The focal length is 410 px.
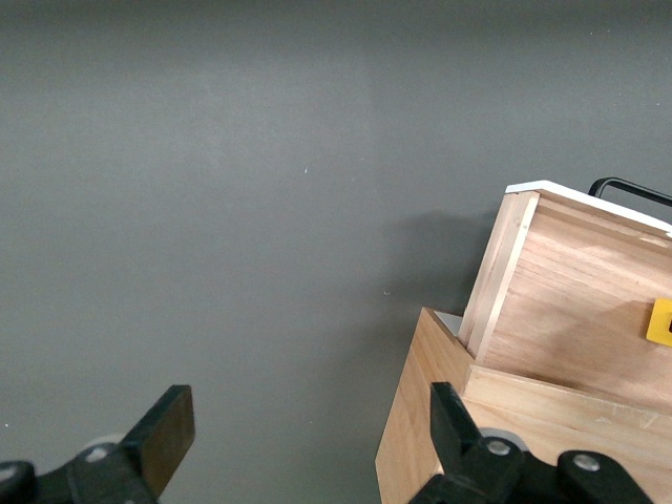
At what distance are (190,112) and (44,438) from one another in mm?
530

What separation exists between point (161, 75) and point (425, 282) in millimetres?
450

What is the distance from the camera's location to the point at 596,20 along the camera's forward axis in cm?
52.4

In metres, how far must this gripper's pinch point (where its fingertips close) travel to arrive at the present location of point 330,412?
0.477

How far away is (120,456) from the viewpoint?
0.105 metres

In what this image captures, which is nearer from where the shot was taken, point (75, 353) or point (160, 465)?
point (160, 465)

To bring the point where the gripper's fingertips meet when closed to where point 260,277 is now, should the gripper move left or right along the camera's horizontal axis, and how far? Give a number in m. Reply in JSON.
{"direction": "left", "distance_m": 0.100}

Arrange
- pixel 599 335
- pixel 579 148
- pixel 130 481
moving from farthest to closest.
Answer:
1. pixel 579 148
2. pixel 599 335
3. pixel 130 481

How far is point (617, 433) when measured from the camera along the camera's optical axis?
1.280 feet

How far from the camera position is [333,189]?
554 mm

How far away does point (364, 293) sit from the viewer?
0.579 meters

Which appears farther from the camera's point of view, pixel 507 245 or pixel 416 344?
pixel 416 344

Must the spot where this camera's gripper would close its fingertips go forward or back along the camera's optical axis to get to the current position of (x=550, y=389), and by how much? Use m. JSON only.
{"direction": "forward", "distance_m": 0.217}

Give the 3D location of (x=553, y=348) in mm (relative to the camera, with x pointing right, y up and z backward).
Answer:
(246, -105, -463)

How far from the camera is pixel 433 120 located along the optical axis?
0.541 m

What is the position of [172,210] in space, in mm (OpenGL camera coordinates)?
(-227, 63, -553)

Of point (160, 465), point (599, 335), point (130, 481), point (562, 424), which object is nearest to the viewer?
point (130, 481)

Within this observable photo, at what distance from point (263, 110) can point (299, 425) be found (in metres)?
0.456

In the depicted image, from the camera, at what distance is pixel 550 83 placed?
21.11 inches

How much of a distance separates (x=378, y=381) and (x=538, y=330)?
0.242m

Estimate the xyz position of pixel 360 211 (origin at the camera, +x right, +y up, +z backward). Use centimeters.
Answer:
(2.9, 6.2, -56.0)

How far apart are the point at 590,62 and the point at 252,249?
0.516 metres

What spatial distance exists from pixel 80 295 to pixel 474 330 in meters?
0.528

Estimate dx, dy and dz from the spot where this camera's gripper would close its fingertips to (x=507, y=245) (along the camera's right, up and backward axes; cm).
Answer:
(18.3, 7.4, -25.3)

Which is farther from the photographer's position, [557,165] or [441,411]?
[557,165]

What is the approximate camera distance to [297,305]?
1.903 ft

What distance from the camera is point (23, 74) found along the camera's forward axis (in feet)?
1.705
